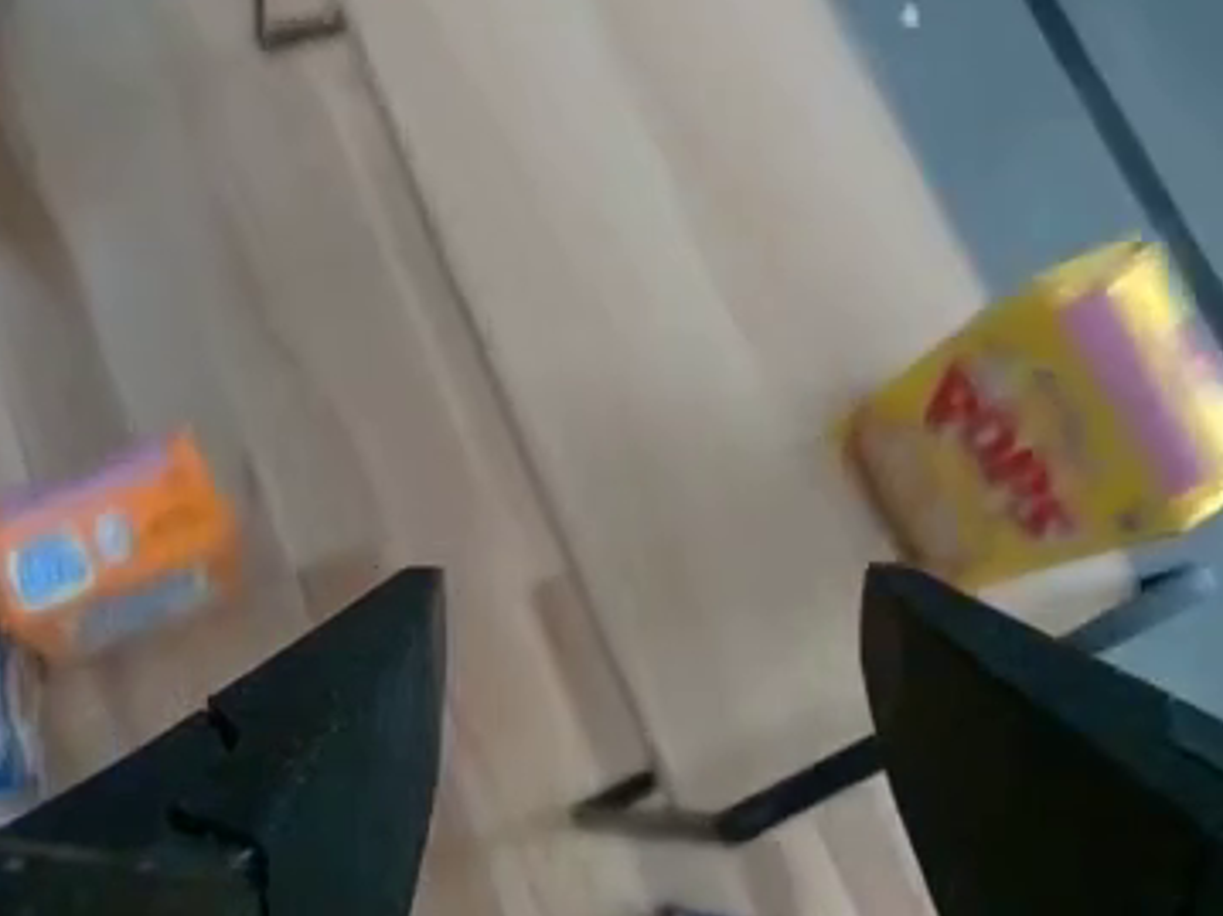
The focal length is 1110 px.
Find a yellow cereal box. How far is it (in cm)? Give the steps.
Pixel: (1067, 437)
Edges: (982, 315), (1120, 546)
Size in pixels = sqrt((1120 - 982)**2 + (546 - 315)**2) = 269 px
Real size ~ 7.2 cm
Depth = focal length * real size / size in pixels = 1110 * 7.2 / 269 = 29.7 cm
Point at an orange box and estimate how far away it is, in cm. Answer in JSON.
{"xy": [107, 549], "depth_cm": 34.2}
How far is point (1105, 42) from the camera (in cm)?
195.9
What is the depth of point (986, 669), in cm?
8.0
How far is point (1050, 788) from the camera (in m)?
0.072
